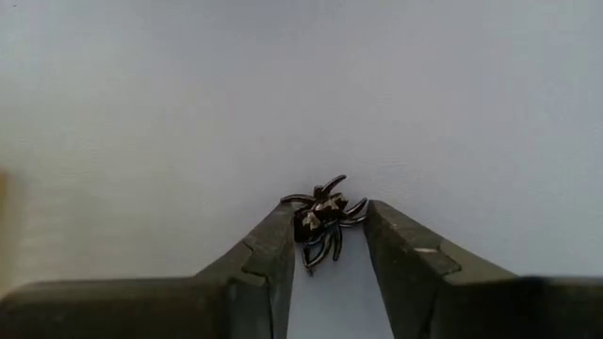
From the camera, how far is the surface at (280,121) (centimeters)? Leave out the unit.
10.9
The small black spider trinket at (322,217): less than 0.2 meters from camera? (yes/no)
yes
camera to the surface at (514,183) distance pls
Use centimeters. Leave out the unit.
10.1
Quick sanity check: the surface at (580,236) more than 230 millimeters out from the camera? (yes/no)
no
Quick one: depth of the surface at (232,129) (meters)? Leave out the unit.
0.109
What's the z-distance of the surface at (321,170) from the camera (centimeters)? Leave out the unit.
10.6
